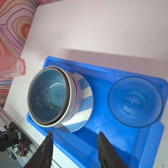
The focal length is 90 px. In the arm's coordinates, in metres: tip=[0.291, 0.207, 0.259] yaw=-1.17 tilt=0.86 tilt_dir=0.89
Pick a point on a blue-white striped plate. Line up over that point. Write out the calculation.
Blue-white striped plate: pixel (84, 92)
Spot straight below the gripper: (111, 119)
Error right in the image: about -0.071 m
Error up in the image: about 0.079 m
Image right, in the arm's axes = (cos(yaw), sin(yaw)) = (cos(-1.17), sin(-1.17)) = (0.390, -0.921)
Image up, in the arm's axes = (-sin(yaw), cos(yaw)) = (0.921, 0.390)
Move = error right * image right + error up * image up = -0.071 * (0.390, -0.921) + 0.079 * (0.921, 0.390) = (0.045, 0.096) m
Target = tip + move = (0.291, 0.207) + (0.045, 0.096) = (0.336, 0.303) m
Length of the move = sqrt(0.045^2 + 0.096^2) = 0.106 m
Lined up already (within 0.02 m)? 0.106 >= 0.02, so no
